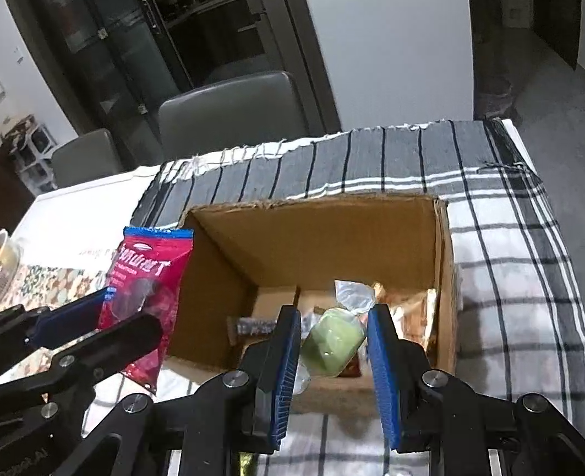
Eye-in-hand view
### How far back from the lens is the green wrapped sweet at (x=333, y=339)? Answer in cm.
~11.8cm

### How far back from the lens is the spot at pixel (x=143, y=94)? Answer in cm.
~162.3cm

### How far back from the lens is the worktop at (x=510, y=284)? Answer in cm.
~31.4cm

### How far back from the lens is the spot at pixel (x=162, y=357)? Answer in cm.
~14.5cm

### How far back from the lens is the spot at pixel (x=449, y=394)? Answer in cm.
~7.0cm

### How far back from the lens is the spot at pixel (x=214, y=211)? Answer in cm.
~31.2cm

